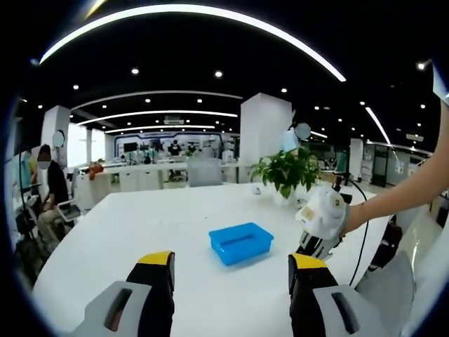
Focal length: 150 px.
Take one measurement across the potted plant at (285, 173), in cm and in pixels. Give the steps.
Real size ≈ 25.5 cm
Opposite edges: (278, 152), (293, 196)
Size in pixels = √((293 - 278)² + (196 - 152)²) = 46 px
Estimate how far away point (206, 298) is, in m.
0.239
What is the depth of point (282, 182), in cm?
74.2
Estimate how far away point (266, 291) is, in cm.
26.1
